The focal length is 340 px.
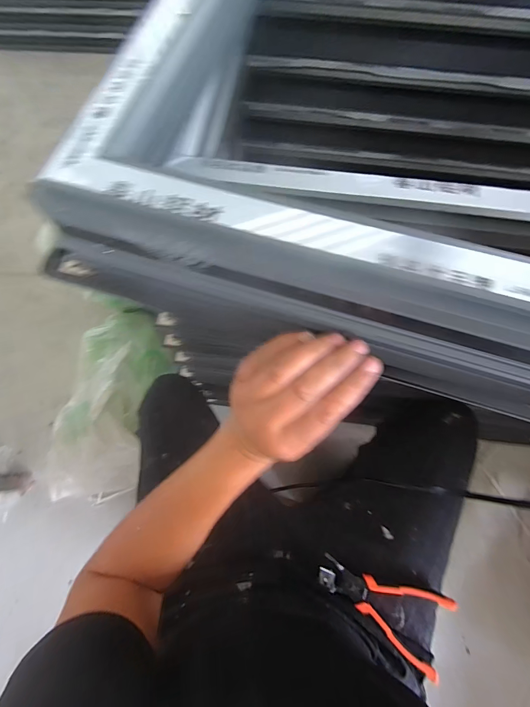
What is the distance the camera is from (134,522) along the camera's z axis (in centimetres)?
33.1

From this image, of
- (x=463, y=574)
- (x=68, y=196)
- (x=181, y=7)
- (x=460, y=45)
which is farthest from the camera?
(x=463, y=574)

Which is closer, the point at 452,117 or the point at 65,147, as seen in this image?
the point at 65,147

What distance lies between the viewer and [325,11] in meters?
0.502

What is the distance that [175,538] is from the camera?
1.058 feet

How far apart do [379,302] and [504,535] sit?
3.239 ft

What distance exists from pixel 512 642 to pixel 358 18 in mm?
1284

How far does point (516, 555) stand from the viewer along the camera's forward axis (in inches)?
33.83

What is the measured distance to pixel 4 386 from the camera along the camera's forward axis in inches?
41.42

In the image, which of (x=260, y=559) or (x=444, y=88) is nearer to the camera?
(x=260, y=559)

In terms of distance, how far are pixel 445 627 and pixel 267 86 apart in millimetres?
1255

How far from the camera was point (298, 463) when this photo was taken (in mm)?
930

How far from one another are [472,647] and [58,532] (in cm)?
106.0

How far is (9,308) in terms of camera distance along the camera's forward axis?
3.577ft

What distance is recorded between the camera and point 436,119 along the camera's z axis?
2.102ft

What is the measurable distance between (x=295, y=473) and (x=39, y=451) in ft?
2.403

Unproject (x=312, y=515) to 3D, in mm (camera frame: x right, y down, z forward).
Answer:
(72, 248, 522)

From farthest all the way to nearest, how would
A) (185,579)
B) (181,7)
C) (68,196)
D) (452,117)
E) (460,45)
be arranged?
1. (452,117)
2. (460,45)
3. (185,579)
4. (181,7)
5. (68,196)

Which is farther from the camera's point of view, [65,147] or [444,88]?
[444,88]

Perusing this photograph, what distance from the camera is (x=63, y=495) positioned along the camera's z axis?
879 millimetres

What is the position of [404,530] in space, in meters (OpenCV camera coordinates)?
(0.196, 0.249, 0.480)

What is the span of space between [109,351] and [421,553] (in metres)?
0.798

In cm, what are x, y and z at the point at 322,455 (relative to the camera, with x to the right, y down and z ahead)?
(15.4, 27.5, 92.2)
